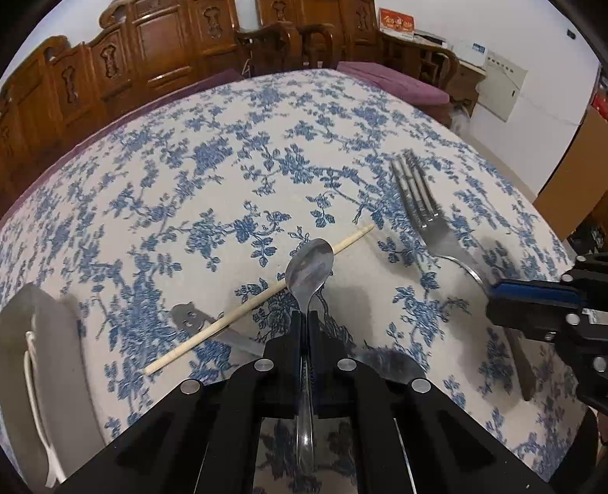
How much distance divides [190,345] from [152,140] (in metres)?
0.313

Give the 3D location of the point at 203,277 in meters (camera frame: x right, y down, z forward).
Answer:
(-0.071, 0.021, 0.157)

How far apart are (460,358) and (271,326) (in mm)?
131

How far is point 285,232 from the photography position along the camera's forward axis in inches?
7.06

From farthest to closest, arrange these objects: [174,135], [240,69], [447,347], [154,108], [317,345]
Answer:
[240,69]
[154,108]
[174,135]
[447,347]
[317,345]

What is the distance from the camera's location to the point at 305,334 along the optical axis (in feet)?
0.342

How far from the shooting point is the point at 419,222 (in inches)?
4.57

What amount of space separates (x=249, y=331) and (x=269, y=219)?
89 millimetres

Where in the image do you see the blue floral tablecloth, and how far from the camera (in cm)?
[228, 151], 24.4 cm

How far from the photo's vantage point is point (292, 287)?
0.465ft

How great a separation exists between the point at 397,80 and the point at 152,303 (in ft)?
3.462

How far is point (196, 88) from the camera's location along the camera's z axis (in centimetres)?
71.7

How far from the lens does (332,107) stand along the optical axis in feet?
1.042

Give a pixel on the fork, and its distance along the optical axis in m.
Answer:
[421,201], 0.119 m

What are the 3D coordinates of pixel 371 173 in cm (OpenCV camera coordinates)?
(6.6, -7.3, 22.2)

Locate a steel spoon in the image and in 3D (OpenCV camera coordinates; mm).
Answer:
(310, 263), at (4, 10, 151)

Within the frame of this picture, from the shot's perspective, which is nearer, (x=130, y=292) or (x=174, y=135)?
(x=130, y=292)

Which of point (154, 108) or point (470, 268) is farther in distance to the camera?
point (154, 108)

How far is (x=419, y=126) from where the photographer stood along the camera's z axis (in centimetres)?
30.3

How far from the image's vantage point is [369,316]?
143mm

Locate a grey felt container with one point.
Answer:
(42, 363)

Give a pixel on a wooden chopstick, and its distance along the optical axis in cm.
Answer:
(259, 302), 14.4 cm
